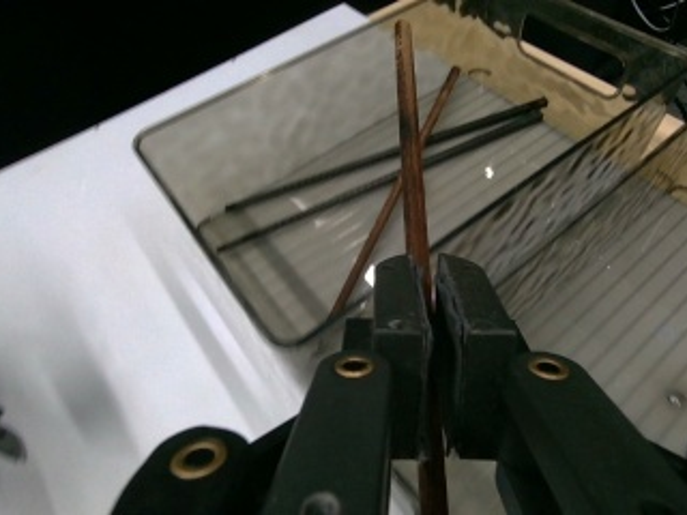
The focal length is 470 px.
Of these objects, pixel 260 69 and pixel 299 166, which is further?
pixel 260 69

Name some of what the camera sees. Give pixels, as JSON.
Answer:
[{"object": "brown chopstick", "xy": [411, 140]}]

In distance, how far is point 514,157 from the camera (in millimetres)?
305

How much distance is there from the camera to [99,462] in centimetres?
23.1

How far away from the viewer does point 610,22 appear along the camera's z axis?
25.8 centimetres

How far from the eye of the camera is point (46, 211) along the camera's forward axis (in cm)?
33.4

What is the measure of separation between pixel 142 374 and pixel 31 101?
1.170 feet

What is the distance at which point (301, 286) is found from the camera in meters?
0.270

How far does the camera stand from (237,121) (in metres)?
0.274

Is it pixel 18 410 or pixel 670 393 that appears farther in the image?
pixel 18 410

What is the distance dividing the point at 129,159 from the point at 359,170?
17.3cm

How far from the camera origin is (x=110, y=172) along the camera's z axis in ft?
1.144

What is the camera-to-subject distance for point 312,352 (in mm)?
173

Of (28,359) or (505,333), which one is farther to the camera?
(28,359)

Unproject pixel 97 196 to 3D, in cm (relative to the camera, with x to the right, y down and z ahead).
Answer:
(-17.0, -4.3, 33.6)

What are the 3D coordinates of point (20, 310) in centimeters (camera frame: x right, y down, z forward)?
(-19.1, 3.1, 28.9)

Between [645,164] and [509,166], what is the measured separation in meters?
0.107

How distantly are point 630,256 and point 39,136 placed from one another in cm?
52.0
